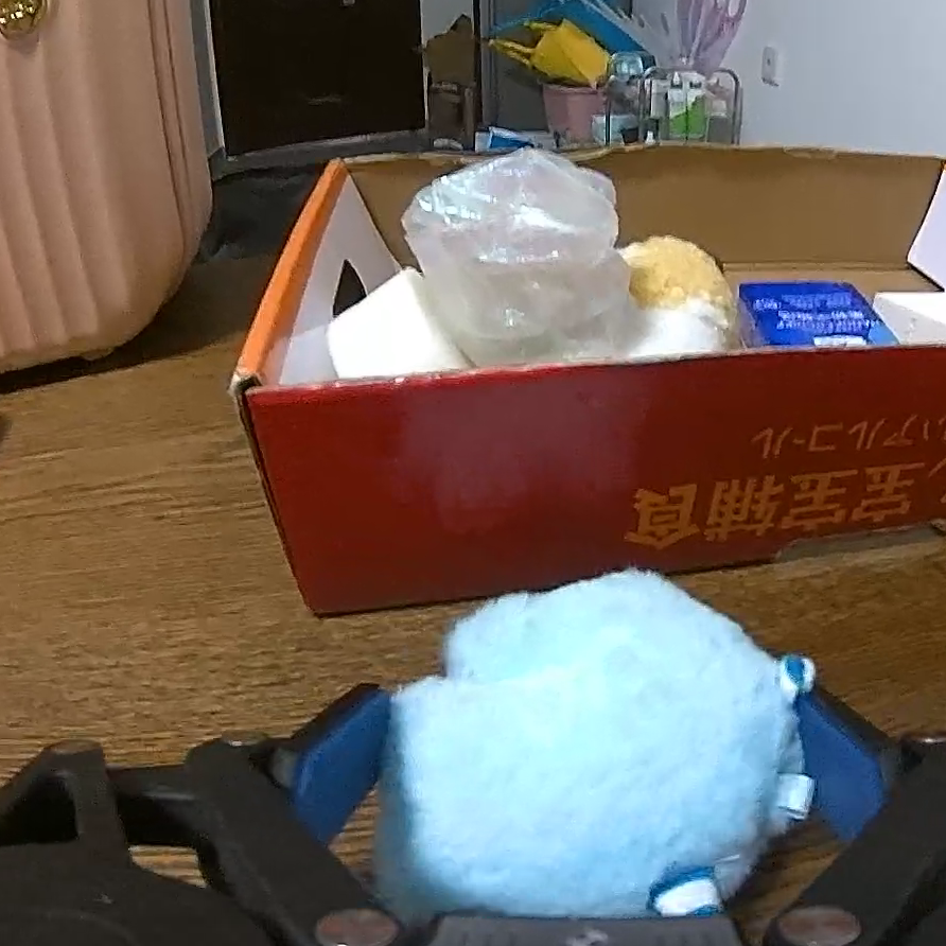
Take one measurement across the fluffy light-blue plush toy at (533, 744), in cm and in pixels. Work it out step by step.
Actual size ≈ 7.2 cm
Edge pixels: (385, 747), (800, 741)
Size in pixels = √((800 − 385)² + (747 − 741)²) = 415 px
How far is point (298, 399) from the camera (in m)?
0.16
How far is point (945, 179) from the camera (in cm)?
38.4
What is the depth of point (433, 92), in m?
3.91
